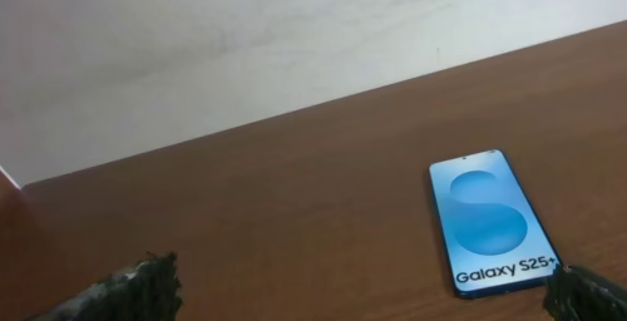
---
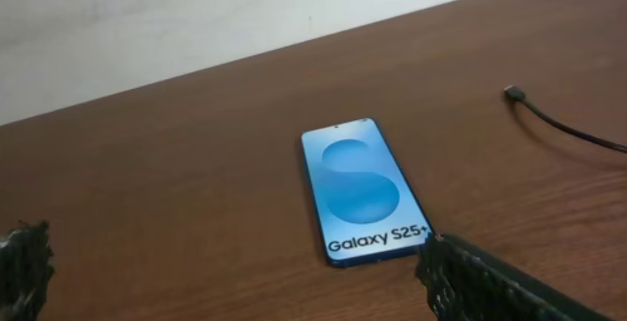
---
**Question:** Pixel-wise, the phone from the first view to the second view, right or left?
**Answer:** left

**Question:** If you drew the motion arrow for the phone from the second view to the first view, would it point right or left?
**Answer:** right

